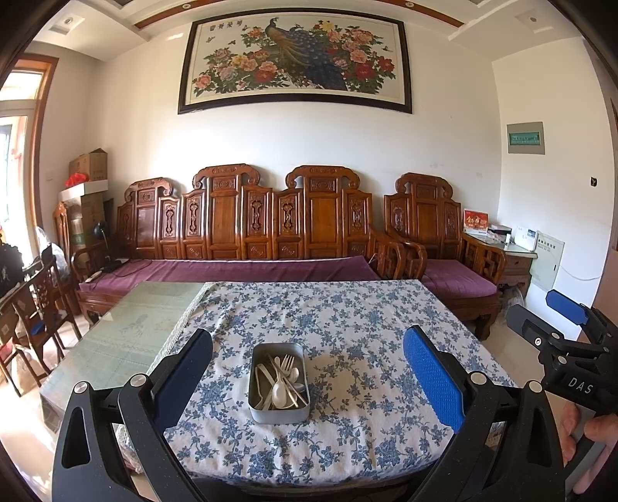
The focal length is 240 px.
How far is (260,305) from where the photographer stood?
0.847 m

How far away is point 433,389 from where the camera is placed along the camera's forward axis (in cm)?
7.8

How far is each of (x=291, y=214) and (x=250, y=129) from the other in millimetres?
713

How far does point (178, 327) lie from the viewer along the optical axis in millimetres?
684

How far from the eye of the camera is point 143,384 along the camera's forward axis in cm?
6.2

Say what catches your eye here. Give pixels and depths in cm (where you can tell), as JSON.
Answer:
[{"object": "blue-flowered tablecloth", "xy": [347, 321], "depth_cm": 76.4}, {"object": "glass-topped table", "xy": [127, 328]}, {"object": "grey metal tin", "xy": [279, 413], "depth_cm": 38.5}, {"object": "armchair", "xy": [436, 247], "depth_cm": 168.6}, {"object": "carved wooden sofa", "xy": [247, 232], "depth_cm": 163.2}]

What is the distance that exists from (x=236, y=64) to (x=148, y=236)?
1.542m

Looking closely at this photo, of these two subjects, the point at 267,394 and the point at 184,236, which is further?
the point at 184,236

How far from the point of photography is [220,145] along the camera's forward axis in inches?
60.04

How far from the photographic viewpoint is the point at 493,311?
1210 millimetres

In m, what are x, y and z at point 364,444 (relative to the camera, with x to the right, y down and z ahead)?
(0.107, 0.349, 0.349)

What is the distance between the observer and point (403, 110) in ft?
4.774

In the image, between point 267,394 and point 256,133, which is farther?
point 256,133

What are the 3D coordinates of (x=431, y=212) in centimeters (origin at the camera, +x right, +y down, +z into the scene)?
(95.7, -39.6, 165.5)

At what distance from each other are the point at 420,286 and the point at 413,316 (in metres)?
0.278

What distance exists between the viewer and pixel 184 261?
1.574 meters

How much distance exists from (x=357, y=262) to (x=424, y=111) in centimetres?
136.2

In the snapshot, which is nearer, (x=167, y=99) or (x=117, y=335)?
(x=117, y=335)
